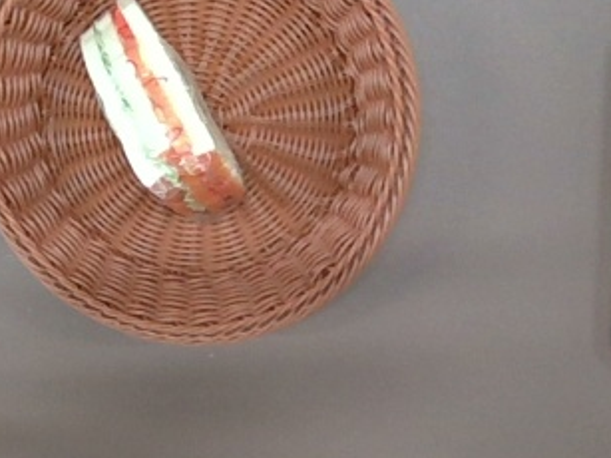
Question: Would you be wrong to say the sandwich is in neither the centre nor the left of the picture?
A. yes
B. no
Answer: A.

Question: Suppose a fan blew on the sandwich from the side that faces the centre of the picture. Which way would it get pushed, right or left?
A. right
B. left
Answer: B.

